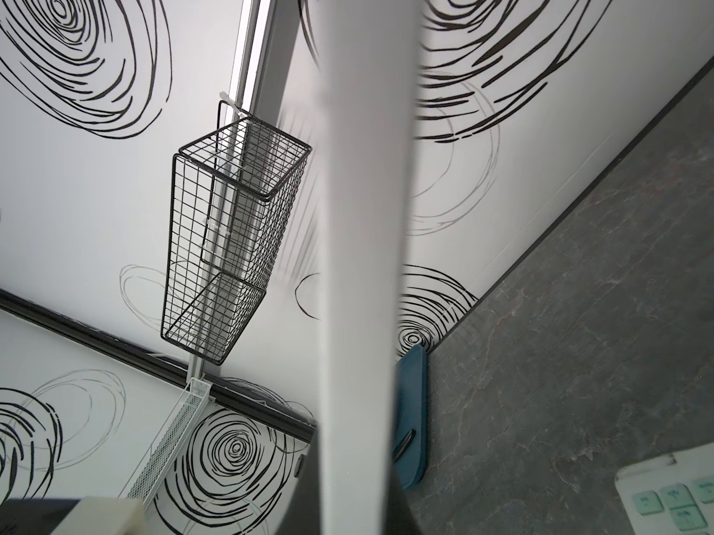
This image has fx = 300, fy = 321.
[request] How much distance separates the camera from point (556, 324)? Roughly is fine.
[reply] 31 cm
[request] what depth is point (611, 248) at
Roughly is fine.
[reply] 29 cm
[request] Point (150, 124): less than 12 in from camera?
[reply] no
